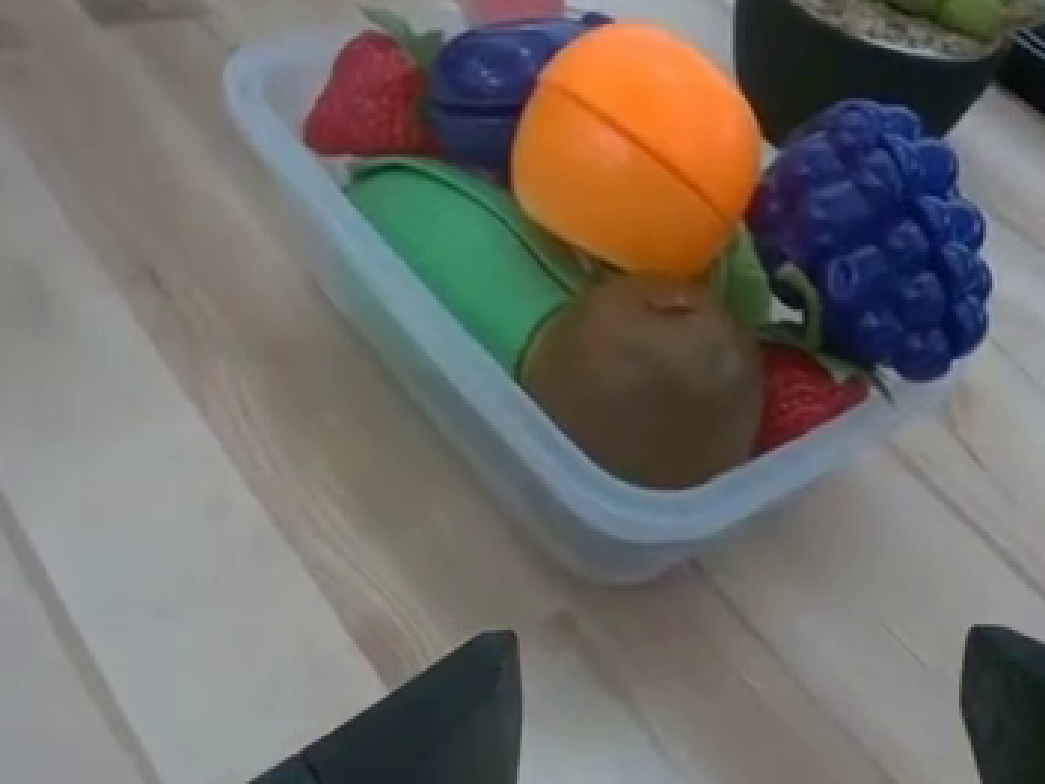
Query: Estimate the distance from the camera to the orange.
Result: approximately 18.9 cm
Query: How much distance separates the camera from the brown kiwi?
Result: approximately 18.5 cm
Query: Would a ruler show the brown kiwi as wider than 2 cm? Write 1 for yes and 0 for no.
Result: 1
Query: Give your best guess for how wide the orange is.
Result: approximately 4.9 cm
